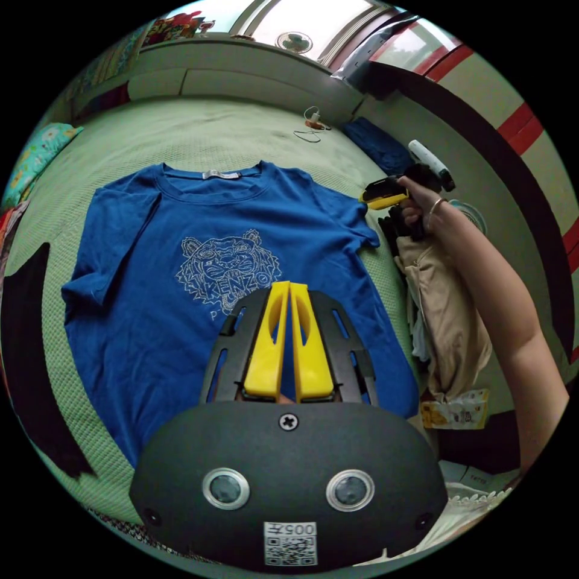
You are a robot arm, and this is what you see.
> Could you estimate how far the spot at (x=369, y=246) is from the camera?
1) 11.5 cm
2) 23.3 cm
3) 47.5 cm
3
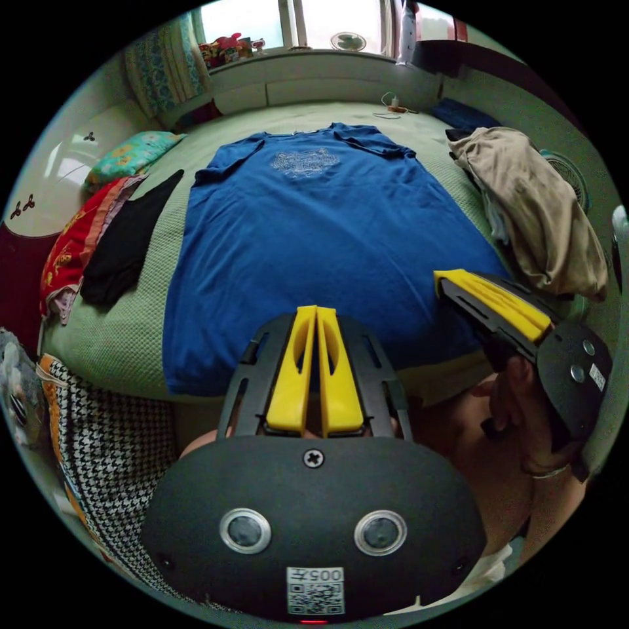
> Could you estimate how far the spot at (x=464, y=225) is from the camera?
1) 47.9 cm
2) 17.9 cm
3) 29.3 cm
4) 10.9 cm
3
